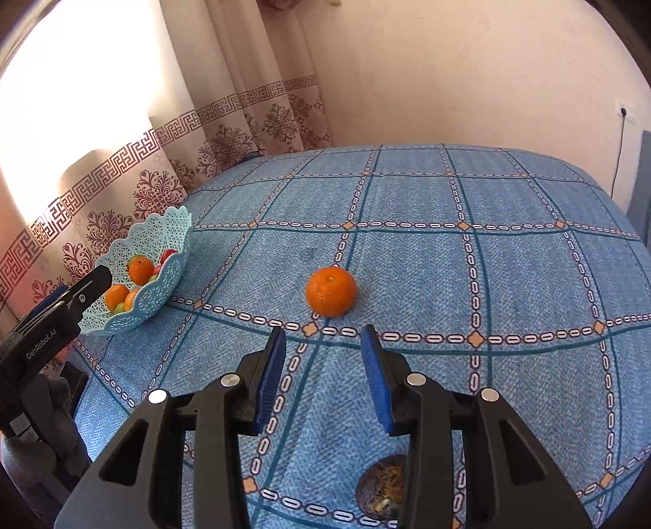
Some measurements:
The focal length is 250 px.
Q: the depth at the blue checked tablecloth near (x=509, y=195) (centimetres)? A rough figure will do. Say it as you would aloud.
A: twenty-four centimetres
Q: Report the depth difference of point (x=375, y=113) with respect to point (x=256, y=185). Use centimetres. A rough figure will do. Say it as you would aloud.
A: fifty-one centimetres
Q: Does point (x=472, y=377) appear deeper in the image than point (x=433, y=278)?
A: no
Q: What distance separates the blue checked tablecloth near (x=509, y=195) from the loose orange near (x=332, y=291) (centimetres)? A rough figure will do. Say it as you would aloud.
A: twenty-six centimetres
